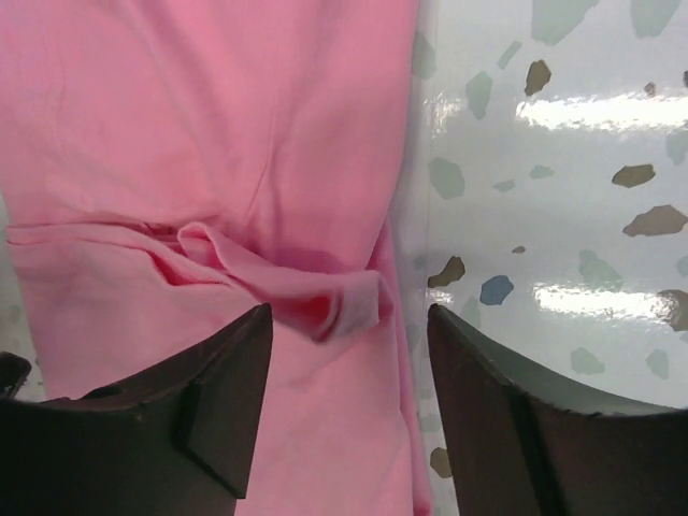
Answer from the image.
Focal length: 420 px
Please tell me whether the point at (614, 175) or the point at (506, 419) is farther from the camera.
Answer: The point at (614, 175)
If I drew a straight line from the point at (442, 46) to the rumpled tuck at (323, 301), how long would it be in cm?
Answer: 11.2 centimeters
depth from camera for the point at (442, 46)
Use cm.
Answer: 16.4 centimeters
